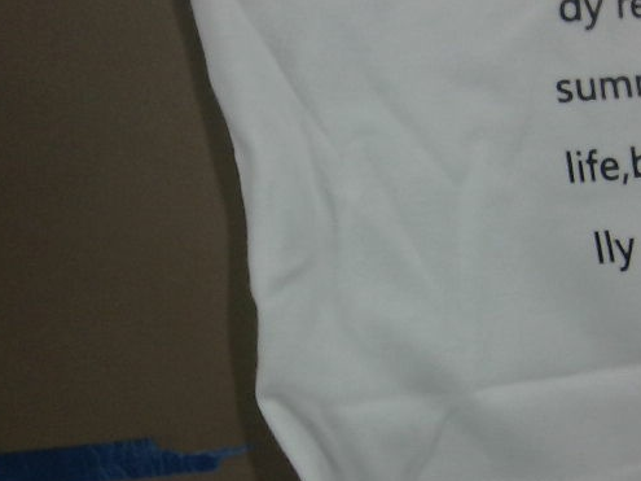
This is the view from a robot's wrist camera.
Question: depth from camera for the spot at [44, 344]
[millimeters] No need to be exact.
Answer: roughly 151 mm

Question: What's the depth of the spot at [99, 119] in this frame in millimeters? No need to be exact.
Answer: roughly 157 mm

Question: So how far away from us is the spot at [544, 174] in this picture in millimeters? No need to be exact.
Answer: roughly 169 mm

